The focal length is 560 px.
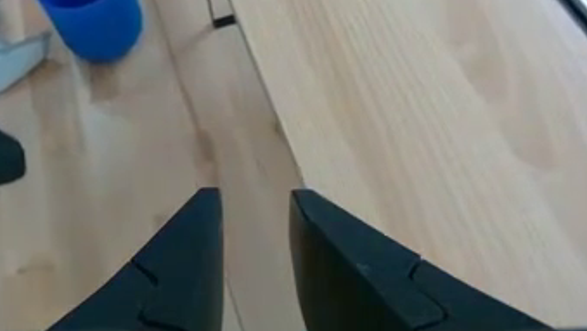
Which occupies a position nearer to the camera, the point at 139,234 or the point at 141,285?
the point at 141,285

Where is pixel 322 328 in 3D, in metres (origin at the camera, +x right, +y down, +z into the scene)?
(0.004, 0.025, 0.092)

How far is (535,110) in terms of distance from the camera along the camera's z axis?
347 mm

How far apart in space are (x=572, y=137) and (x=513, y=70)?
0.168 feet

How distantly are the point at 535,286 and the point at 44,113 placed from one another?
430 millimetres

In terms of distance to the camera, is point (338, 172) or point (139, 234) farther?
point (139, 234)

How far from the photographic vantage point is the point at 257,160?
500mm

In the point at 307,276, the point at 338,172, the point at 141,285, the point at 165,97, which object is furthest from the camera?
the point at 165,97

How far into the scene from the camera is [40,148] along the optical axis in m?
0.501

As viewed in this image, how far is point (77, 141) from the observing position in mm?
505

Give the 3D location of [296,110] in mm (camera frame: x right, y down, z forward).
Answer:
(1, -35, 350)

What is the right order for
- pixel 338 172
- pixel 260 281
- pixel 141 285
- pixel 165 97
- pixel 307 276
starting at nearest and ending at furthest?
1. pixel 141 285
2. pixel 307 276
3. pixel 338 172
4. pixel 260 281
5. pixel 165 97

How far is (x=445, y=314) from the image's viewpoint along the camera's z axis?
6.8 cm

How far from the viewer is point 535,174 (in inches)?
13.04

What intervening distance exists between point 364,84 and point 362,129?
31mm

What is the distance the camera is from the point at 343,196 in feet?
1.076

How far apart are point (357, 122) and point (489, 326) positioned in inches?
11.16

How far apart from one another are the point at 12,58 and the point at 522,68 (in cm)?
45.4

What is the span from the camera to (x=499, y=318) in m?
0.068

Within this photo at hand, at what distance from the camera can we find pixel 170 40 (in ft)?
1.809

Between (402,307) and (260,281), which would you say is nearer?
(402,307)

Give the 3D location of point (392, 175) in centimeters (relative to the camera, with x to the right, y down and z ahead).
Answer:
(5.4, 0.5, 33.1)

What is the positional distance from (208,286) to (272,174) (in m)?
0.424
